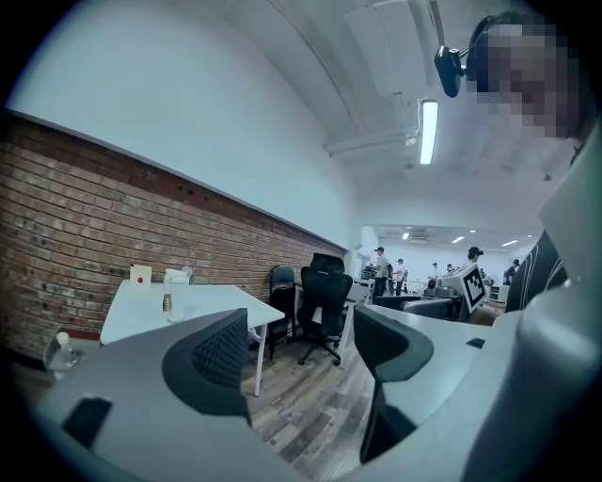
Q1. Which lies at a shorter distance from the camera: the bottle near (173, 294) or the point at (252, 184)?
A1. The bottle near (173, 294)

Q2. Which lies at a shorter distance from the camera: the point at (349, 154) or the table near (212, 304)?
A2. The table near (212, 304)

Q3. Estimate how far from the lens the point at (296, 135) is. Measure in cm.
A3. 142.4 cm

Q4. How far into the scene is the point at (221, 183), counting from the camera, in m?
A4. 0.842 m

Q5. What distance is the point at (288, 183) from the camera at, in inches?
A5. 54.5 in

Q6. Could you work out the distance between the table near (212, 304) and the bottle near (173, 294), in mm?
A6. 236 mm

